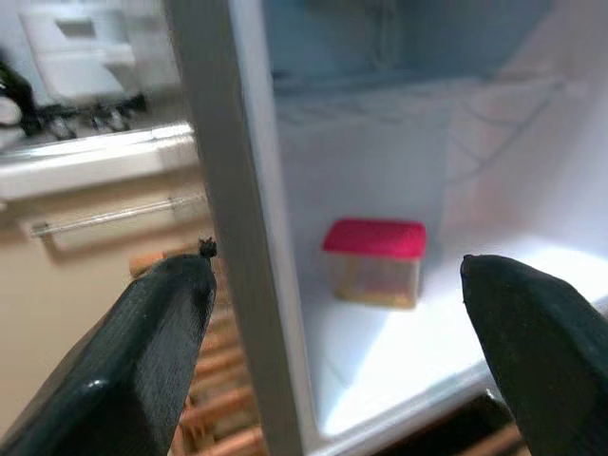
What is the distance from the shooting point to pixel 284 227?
19.6cm

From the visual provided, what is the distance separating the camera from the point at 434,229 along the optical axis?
516 mm

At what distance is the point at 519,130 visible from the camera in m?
0.45

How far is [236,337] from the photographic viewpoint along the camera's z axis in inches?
8.51

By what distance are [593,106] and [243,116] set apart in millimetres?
375

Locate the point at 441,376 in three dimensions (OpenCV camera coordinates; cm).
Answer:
(11.0, 12.0, 31.2)

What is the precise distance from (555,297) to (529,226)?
46.2cm

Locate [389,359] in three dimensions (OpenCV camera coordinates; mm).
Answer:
(72, 111, 329)

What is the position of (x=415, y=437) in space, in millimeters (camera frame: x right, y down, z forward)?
(89, 169, 312)

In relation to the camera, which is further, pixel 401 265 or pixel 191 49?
pixel 401 265

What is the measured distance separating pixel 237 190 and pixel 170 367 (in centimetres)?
11.4

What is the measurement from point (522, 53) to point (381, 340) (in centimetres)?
34.3

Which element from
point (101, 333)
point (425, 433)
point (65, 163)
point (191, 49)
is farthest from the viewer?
point (65, 163)

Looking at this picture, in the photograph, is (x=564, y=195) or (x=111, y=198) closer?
(x=564, y=195)

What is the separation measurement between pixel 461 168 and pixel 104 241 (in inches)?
20.61

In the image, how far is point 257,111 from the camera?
0.548ft

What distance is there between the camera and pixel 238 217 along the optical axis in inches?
7.18

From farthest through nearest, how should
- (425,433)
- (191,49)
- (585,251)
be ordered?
(585,251)
(425,433)
(191,49)

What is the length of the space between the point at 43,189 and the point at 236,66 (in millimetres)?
490

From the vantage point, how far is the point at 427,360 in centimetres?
32.6

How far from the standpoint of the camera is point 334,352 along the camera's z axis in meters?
0.34

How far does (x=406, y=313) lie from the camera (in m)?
0.38

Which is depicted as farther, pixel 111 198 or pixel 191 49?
pixel 111 198
